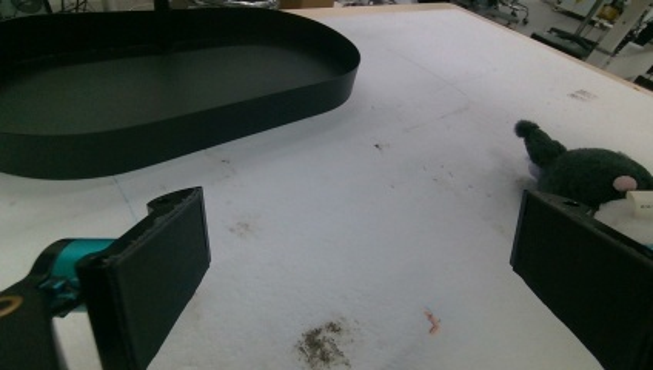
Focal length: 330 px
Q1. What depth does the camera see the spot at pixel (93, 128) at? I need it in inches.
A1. 8.2 inches

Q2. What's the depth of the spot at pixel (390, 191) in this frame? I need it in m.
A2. 0.221 meters

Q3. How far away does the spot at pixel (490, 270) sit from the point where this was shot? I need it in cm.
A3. 18.9 centimeters

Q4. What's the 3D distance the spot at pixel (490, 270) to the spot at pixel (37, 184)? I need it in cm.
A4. 24.7 centimeters

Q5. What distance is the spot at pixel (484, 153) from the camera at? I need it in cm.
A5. 28.5 centimeters

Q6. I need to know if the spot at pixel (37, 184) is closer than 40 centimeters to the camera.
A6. Yes

